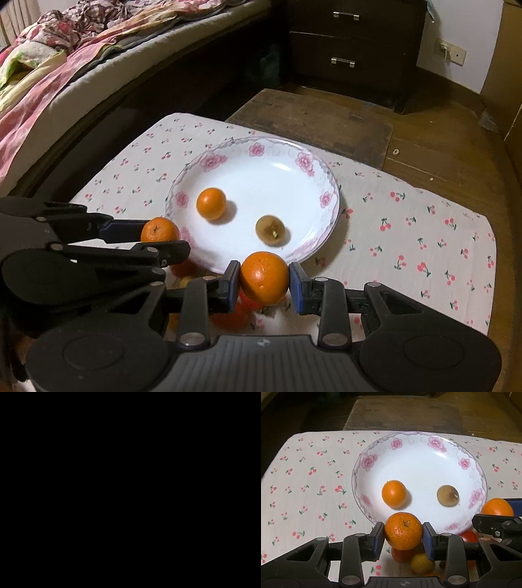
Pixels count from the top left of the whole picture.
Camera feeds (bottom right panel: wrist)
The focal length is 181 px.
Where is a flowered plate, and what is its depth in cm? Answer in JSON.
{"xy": [454, 457], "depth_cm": 28.5}
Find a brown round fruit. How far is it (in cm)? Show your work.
Pixel: (447, 495)
Edges: (436, 496), (459, 496)
Size in the image = 459 - 436 = 23 px
Real size ≈ 3.0 cm
Depth = focal length · real size / size in the image = 181 · 3.0 / 23 = 23.6 cm
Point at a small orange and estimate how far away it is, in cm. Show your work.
Pixel: (394, 493)
Edges: (384, 484), (404, 504)
Size in the image = √((404 - 384)² + (504 - 484)²) = 28 px
Real size ≈ 3.6 cm
Depth = focal length · real size / size in the image = 181 · 3.6 / 28 = 23.3 cm
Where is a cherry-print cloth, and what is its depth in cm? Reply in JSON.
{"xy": [297, 479], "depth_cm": 26.1}
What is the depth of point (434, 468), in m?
0.283
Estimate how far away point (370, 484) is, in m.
0.248
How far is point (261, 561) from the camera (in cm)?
17.2
